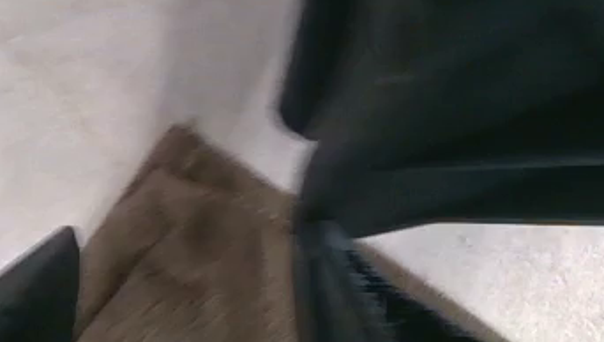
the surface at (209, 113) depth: 0.190 metres
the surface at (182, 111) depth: 0.188 metres
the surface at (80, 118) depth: 0.182 metres
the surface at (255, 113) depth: 0.193 metres
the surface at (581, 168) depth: 0.124 metres
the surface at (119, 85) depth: 0.183 metres
